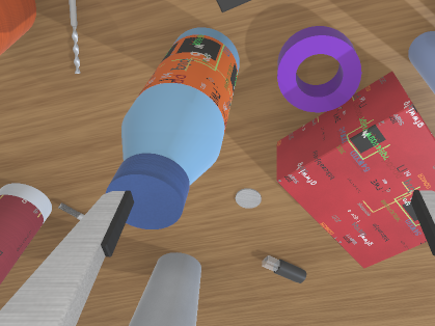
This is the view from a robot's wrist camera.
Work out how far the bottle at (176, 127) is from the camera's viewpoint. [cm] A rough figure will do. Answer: 16
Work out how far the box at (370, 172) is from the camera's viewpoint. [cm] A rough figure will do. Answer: 24
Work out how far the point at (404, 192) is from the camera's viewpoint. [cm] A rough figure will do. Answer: 25
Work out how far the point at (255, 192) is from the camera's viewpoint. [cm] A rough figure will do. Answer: 33
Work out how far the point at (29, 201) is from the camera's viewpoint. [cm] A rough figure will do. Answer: 36
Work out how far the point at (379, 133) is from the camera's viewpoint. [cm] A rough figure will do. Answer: 22
